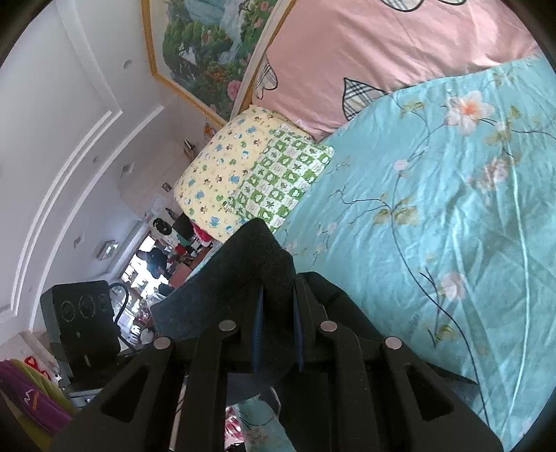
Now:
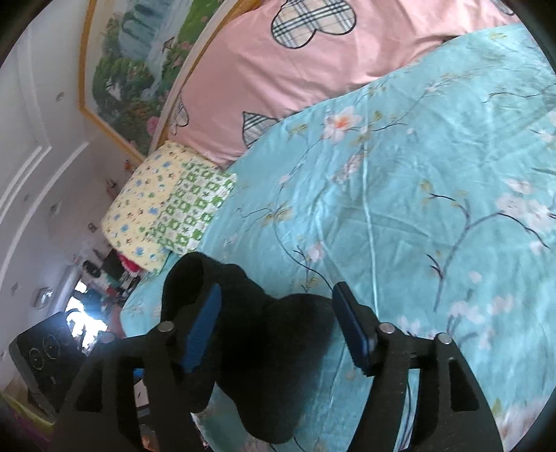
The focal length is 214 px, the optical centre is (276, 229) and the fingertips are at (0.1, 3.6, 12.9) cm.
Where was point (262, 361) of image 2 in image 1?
out of view
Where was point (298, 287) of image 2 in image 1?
[423, 331]
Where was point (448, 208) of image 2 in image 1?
out of view
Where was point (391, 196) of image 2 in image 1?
[552, 239]
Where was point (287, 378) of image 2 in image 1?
out of view
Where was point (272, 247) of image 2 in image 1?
[389, 257]
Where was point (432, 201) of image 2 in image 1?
out of view
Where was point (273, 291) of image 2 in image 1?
[385, 321]
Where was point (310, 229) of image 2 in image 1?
[444, 249]
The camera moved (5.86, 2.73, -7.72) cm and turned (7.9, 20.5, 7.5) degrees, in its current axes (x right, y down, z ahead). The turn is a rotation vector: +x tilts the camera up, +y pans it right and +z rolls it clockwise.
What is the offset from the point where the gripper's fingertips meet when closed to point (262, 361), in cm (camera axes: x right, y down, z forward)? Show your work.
In image 1: out of view, so can't triangulate
Depth by eye ≈ 12.7 cm
Right of the camera ≈ -1.0 cm
Down from the camera ≈ 9.1 cm
From the fingertips = (right, down, depth) − fingertips = (-1.0, 9.1, 12.7) − (0.1, 3.6, 12.9) = (-1.1, 5.5, -0.2) cm
Between the fingers? no
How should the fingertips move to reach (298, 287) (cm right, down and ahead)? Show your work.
In image 1: (423, 331)
Lens distortion: too large to triangulate
Depth by eye ≈ 23.3 cm
Right of the camera ≈ 2.4 cm
Down from the camera ≈ 6.6 cm
From the fingertips = (right, down, depth) − fingertips = (2.4, 6.6, 23.3) − (0.1, 3.6, 12.9) = (2.3, 3.0, 10.4) cm
Between the fingers? no
